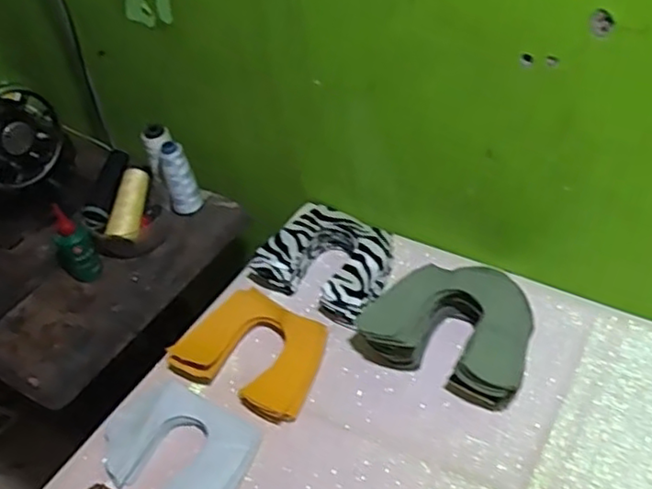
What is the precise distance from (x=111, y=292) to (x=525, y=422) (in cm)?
55.6

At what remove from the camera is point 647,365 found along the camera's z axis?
69.9cm

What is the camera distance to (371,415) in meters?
0.693

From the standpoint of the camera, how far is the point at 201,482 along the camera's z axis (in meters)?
0.645

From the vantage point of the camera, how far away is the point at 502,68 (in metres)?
0.641

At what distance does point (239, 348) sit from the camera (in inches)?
29.80

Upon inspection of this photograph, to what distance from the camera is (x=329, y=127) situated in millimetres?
841

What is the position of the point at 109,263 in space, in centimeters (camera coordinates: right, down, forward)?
(-30.3, 2.6, 89.8)

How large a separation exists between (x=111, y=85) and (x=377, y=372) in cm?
66.8

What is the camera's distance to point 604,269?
2.410ft

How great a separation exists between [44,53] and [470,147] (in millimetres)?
805

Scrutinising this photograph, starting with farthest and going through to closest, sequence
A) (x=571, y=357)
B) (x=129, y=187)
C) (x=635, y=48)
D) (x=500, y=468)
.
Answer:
(x=129, y=187) → (x=571, y=357) → (x=500, y=468) → (x=635, y=48)

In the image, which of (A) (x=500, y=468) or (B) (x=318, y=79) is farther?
(B) (x=318, y=79)

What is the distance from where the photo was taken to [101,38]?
39.62 inches

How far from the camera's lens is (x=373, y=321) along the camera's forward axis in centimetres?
72.5

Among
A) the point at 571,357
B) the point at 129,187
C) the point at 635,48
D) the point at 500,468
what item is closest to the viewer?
the point at 635,48

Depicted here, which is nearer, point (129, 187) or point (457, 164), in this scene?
point (457, 164)

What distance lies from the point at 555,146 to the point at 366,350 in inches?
12.05

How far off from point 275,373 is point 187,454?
5.03 inches

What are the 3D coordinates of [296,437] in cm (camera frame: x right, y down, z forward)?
(-3.2, 20.6, 68.4)

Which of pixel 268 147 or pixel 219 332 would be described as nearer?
pixel 219 332

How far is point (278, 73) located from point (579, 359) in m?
0.508

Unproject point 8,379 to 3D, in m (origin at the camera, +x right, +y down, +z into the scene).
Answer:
(-0.399, 0.169, 0.807)
